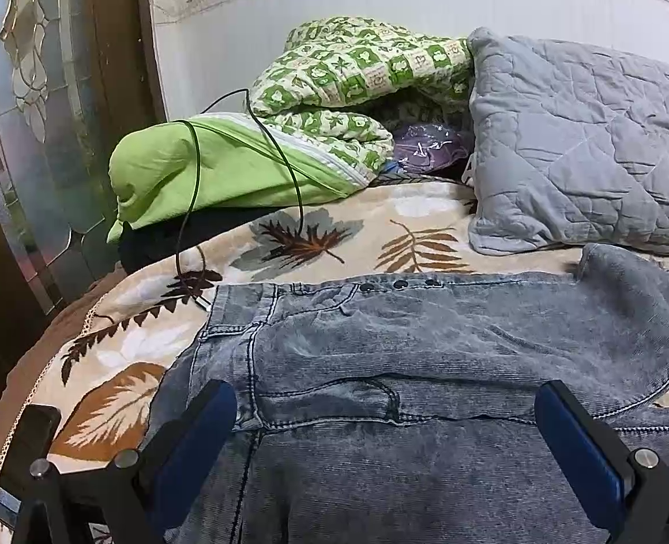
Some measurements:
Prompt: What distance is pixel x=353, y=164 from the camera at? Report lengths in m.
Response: about 0.474 m

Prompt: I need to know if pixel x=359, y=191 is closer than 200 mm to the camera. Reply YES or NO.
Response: NO

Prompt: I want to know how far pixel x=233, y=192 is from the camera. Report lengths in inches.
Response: about 17.4 in

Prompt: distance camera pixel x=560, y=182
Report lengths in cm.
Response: about 35.0 cm

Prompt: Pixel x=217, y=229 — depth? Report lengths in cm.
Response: about 44.0 cm

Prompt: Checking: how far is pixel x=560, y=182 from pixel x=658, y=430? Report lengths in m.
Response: about 0.302 m

